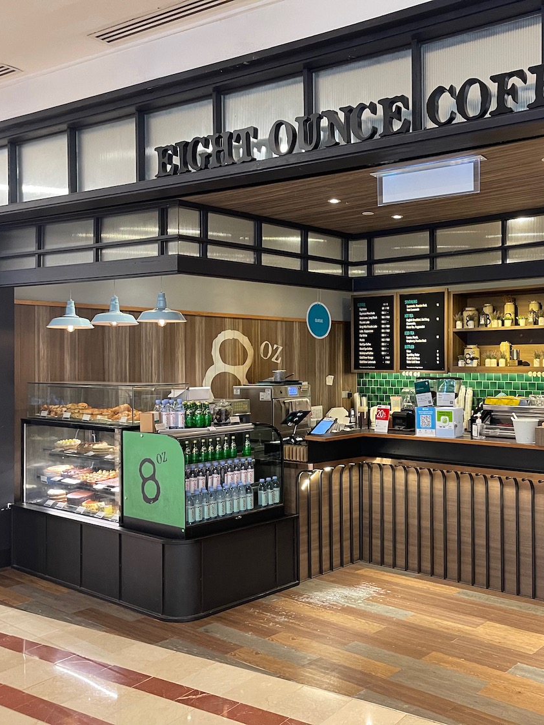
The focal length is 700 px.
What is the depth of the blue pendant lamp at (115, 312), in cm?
598.8
